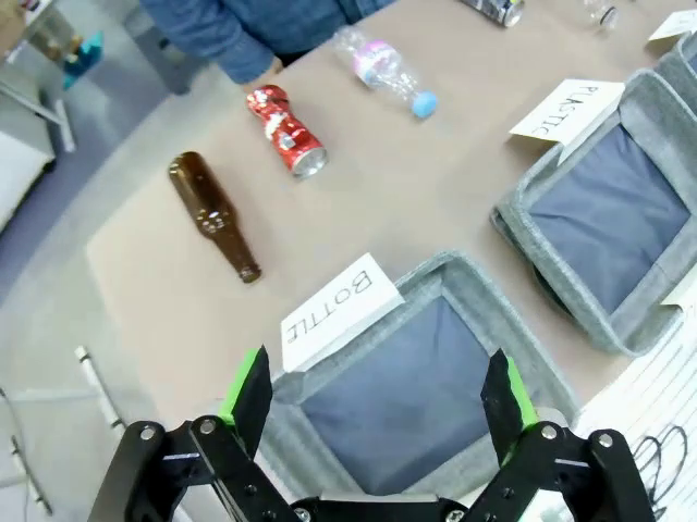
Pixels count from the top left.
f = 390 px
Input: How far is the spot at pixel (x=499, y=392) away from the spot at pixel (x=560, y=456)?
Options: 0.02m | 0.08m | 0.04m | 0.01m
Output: 0.04m
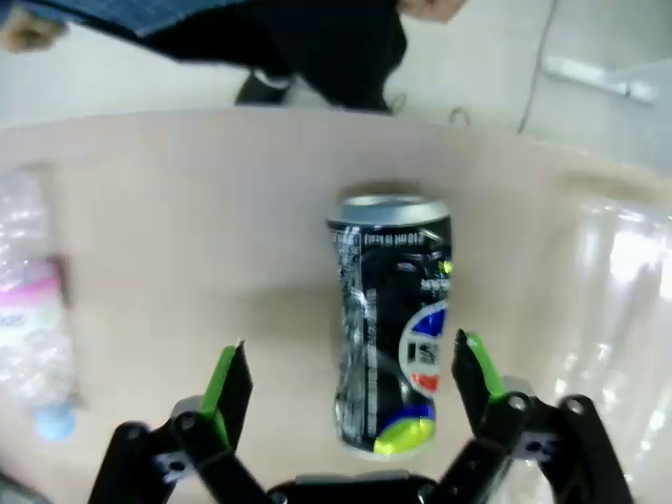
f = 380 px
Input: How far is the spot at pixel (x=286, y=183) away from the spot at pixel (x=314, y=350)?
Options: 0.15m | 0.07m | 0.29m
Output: 0.07m
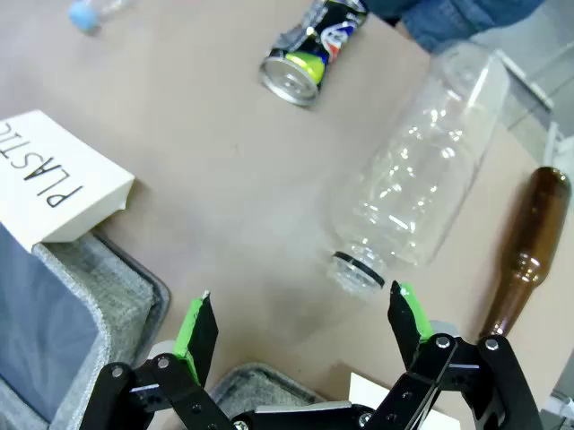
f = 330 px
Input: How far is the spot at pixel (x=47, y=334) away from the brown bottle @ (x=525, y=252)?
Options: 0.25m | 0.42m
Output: 0.42m
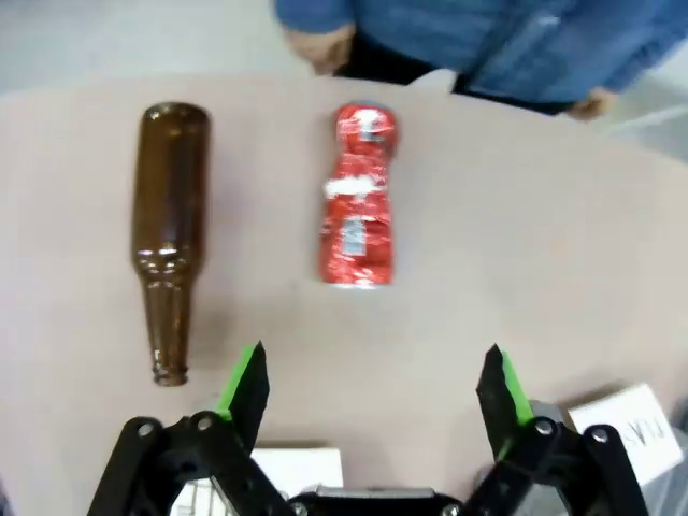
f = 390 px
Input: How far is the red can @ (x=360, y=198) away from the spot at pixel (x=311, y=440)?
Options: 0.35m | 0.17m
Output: 0.17m
